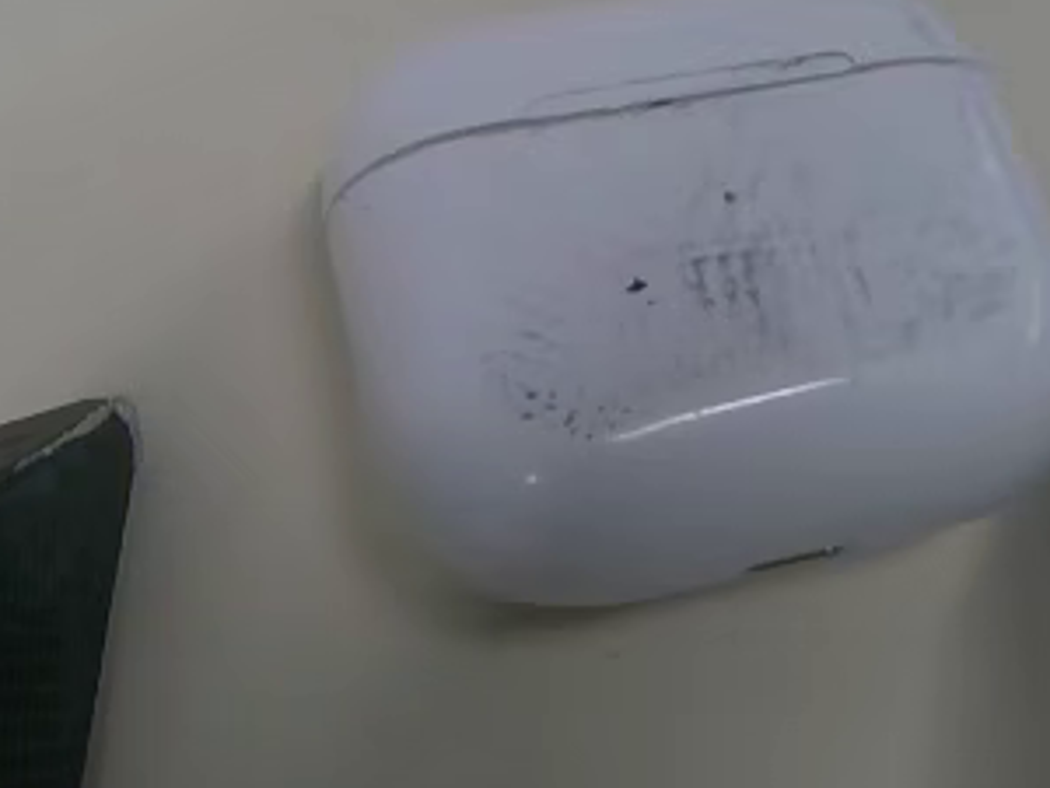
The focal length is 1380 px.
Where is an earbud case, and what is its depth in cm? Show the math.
Location: (705, 292)
Edges: (350, 362), (1040, 209)
Size in pixels = sqrt((1040 - 350)^2 + (362 - 209)^2) = 707 px
Real size ≈ 4.7 cm
Distance = focal length * real size / size in pixels = 1380 * 4.7 / 707 = 9.2 cm
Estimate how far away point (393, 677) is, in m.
0.098
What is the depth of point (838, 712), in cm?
9.9
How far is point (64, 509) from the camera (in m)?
0.084
